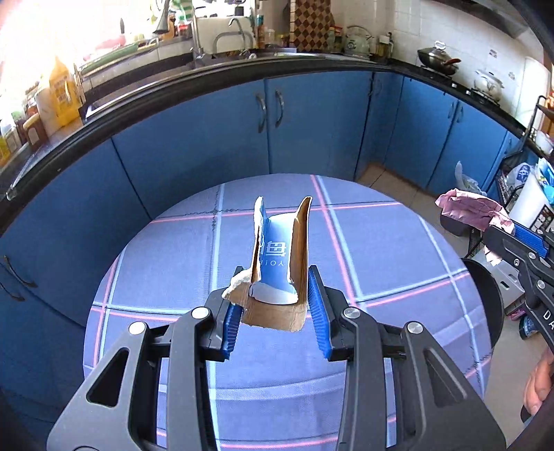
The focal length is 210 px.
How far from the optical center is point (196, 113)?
36.9 centimetres

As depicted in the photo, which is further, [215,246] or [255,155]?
[255,155]

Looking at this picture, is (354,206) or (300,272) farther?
(354,206)

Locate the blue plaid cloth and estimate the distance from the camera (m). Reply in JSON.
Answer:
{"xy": [398, 270], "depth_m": 0.248}

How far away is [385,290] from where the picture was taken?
0.762 ft

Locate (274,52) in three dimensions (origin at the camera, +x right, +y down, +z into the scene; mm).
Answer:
(-10, -781, 754)

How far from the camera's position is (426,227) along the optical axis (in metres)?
0.295

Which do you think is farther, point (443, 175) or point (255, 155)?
point (443, 175)

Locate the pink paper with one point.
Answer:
[471,206]

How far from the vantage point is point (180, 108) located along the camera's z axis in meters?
0.337

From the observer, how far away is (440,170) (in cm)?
108.5

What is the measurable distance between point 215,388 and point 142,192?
0.375 meters

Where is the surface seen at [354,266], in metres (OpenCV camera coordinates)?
(0.101, 0.055, 0.258)

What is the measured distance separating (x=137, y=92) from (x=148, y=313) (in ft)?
1.279

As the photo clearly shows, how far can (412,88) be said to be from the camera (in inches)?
36.02

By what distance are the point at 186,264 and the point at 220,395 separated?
0.171 m

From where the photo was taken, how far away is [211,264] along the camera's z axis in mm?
264

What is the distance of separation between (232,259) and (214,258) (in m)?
0.025

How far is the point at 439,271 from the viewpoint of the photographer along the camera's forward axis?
0.790 feet
